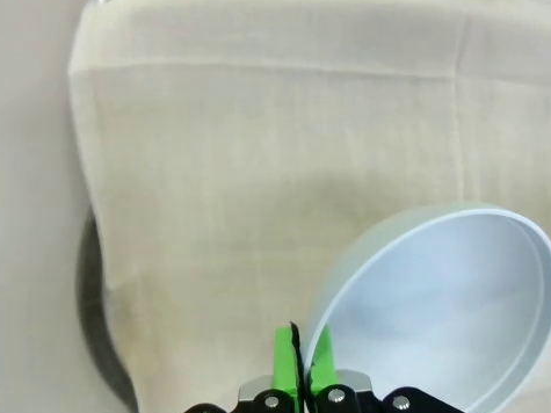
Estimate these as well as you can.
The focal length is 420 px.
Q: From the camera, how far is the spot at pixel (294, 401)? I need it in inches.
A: Around 4.0 inches.
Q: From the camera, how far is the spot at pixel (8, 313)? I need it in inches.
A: Around 7.5 inches.
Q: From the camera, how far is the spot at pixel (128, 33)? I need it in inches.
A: Around 7.2 inches.
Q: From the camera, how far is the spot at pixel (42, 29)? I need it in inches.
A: Around 6.9 inches.
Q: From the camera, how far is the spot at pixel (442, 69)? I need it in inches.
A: Around 8.5 inches.
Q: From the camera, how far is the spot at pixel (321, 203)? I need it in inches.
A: Around 8.5 inches.
